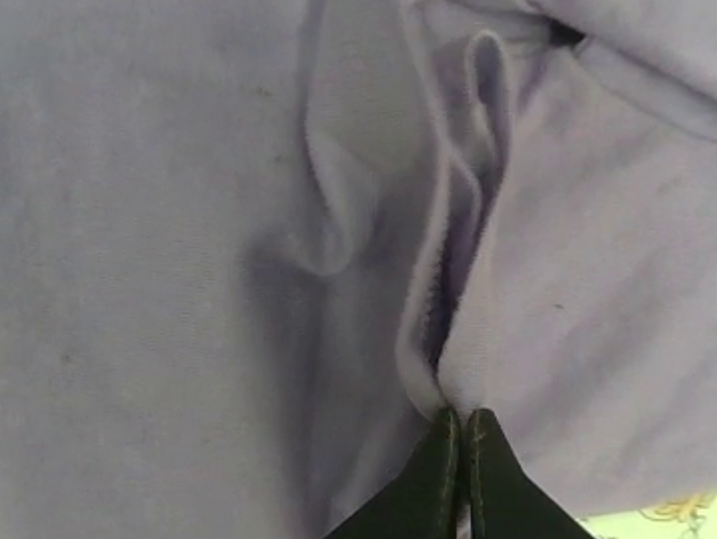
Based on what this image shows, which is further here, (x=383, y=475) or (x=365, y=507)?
(x=383, y=475)

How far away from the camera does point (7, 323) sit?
0.163 meters

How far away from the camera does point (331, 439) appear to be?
16.7 centimetres

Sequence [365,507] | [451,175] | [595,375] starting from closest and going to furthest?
[365,507] → [451,175] → [595,375]

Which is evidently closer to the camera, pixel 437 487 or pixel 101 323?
pixel 437 487

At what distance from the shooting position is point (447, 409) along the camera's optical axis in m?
0.139

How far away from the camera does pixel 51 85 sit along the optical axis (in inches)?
6.19

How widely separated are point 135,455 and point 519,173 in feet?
0.345

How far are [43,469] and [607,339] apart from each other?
131mm

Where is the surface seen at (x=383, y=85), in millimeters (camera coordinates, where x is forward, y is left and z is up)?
(152, -5, 35)

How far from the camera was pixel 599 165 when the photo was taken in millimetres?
187

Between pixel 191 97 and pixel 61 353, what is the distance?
0.057 m

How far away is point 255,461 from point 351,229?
0.056m

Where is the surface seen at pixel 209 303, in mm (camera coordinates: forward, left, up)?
(166, 30, -7)

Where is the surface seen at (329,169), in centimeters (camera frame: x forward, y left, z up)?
(15.6, 0.5, 1.9)

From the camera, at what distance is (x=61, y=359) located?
0.166 metres

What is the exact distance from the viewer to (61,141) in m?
0.159

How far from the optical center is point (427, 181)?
5.90 inches

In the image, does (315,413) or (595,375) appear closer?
(315,413)

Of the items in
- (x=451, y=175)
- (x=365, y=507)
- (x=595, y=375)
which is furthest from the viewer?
(x=595, y=375)

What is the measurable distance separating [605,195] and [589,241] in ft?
0.039

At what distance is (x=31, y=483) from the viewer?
6.60 inches

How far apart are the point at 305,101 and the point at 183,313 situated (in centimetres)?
5.0
